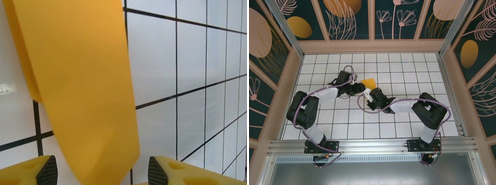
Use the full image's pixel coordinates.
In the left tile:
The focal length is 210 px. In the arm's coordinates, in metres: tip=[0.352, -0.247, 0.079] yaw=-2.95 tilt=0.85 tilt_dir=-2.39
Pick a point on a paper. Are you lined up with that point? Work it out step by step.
Paper: at (85, 69)
Spot straight below the gripper: (34, 135)
Offset right in the image ≈ 0.042 m
Offset up in the image ≈ 0.048 m
Image right, in the arm's axes = (cos(yaw), sin(yaw)) = (cos(-2.95), sin(-2.95)) = (-0.982, -0.190)
Image up, in the arm's axes = (-sin(yaw), cos(yaw)) = (0.190, -0.982)
Move = offset right * image right + offset up * image up = 0.042 * (-0.982, -0.190) + 0.048 * (0.190, -0.982) = (-0.032, -0.055) m
New position = tip + move = (0.352, -0.247) + (-0.032, -0.055) = (0.320, -0.302) m
Distance to move = sqrt((-0.032)^2 + (-0.055)^2) = 0.064 m
Lined up (within 0.02 m)? 0.064 >= 0.02, so no
